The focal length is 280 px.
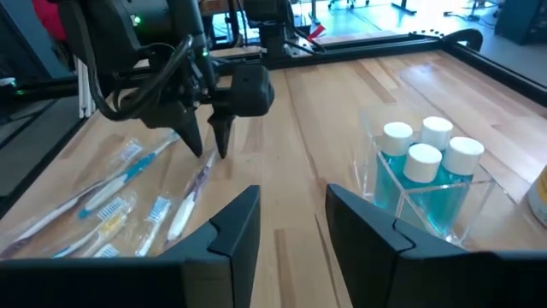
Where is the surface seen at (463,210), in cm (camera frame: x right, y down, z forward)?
(18.8, 5.8, 27.2)

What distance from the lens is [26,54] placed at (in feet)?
8.040

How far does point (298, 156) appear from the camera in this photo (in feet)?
1.197

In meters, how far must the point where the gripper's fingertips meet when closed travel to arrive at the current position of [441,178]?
0.155

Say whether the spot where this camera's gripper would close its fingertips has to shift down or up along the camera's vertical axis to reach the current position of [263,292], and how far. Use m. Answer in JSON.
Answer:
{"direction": "down", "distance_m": 0.098}

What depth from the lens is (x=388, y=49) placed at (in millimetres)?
594

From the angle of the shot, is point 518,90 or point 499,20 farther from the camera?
point 499,20

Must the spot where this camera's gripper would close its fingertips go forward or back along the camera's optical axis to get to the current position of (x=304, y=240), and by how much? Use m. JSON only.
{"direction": "forward", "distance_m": 0.156}

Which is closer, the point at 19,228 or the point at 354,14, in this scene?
the point at 19,228

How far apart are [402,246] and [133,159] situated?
39.1 cm

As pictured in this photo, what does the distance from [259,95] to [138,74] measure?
44.2cm

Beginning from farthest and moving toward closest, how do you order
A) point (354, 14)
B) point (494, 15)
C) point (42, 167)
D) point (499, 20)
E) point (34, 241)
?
point (354, 14)
point (494, 15)
point (499, 20)
point (42, 167)
point (34, 241)

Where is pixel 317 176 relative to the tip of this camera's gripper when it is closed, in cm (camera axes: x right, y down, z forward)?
(4.3, 1.1, 22.2)

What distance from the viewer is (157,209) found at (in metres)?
0.308

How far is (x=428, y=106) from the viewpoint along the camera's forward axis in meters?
0.427

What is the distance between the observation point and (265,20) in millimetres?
550

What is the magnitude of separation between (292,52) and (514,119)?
39.7 centimetres

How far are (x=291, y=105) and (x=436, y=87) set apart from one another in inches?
9.76

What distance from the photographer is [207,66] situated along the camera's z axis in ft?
0.979

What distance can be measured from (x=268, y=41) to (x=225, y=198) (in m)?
0.387

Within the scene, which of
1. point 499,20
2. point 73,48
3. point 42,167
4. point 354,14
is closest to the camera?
point 73,48

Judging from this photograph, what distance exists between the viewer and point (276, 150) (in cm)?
37.9

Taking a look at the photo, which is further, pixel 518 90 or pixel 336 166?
pixel 518 90

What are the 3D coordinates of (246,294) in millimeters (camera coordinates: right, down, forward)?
(-7, 39, 76)

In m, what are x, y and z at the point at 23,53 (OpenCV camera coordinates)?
(-2.186, -0.861, 2.439)

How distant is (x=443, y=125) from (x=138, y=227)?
30.3 centimetres

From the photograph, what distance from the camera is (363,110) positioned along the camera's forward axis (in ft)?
1.363
